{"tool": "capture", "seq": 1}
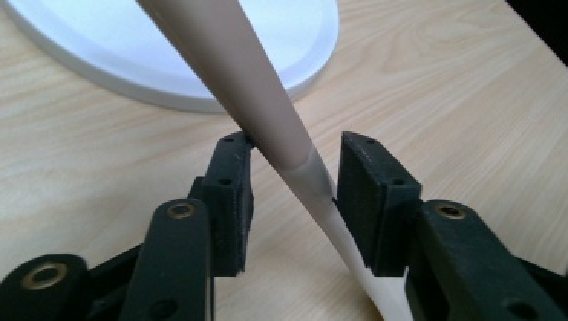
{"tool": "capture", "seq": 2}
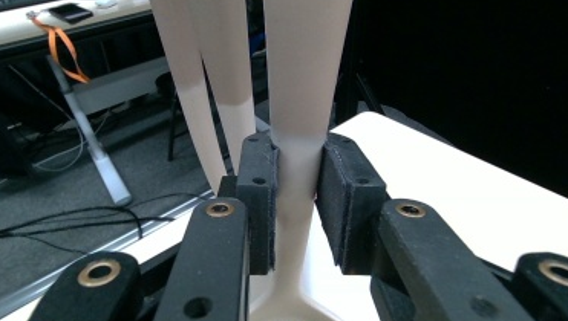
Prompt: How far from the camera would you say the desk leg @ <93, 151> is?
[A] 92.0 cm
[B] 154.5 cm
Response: B

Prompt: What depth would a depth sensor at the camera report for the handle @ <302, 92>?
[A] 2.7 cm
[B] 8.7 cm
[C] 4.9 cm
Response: B

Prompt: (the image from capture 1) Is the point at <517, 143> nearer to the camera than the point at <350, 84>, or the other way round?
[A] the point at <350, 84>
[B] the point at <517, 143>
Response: A

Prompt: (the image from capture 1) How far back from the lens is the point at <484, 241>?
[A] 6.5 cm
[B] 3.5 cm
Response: A

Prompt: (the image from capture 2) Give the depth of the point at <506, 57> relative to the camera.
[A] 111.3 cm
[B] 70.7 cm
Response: A

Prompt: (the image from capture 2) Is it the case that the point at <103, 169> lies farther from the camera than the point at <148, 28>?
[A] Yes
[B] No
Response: A

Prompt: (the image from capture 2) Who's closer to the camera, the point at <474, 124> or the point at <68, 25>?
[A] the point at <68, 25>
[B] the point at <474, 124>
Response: A

